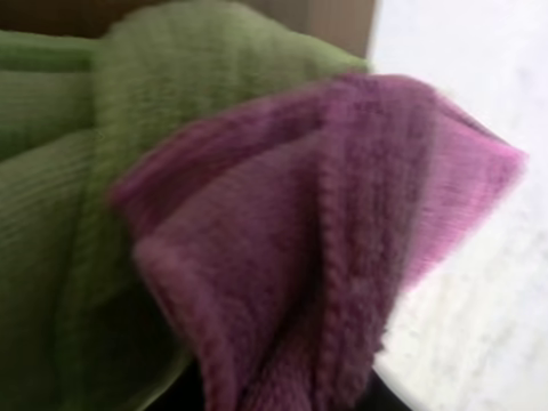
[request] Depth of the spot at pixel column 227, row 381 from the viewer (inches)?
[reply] 2.5 inches
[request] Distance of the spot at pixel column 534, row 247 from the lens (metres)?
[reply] 0.258 metres
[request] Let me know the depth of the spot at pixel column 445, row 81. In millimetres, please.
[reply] 240 millimetres
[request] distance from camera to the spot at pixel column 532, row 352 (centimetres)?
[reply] 29.2 centimetres
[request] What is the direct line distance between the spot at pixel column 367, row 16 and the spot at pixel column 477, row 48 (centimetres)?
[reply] 7.3 centimetres
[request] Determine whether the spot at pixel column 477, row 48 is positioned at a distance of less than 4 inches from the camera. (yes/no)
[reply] no
